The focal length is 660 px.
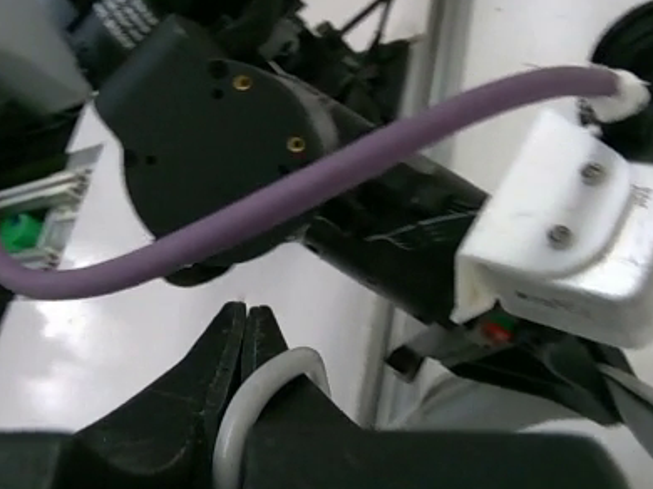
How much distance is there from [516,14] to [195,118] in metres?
0.468

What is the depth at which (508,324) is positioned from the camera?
0.211m

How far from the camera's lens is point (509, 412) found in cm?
33.6

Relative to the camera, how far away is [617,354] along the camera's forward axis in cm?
27.9

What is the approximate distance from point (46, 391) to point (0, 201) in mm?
382

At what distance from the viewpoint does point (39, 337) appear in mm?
793

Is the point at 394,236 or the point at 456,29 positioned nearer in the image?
the point at 394,236

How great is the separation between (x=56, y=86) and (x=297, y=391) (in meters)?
2.827

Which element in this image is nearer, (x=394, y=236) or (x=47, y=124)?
(x=394, y=236)

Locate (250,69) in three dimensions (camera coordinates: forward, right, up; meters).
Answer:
(0.168, -0.020, 0.045)

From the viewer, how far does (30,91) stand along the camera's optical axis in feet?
8.705

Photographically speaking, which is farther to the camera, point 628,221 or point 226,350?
point 628,221

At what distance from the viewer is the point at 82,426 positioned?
2.178ft

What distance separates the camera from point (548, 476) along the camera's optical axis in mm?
33

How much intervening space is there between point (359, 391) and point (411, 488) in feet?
1.519

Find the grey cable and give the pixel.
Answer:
(285, 372)

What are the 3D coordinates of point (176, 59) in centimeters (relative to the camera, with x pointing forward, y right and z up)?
(17.1, -4.0, 4.9)

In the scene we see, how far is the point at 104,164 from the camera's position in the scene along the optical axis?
88.6cm
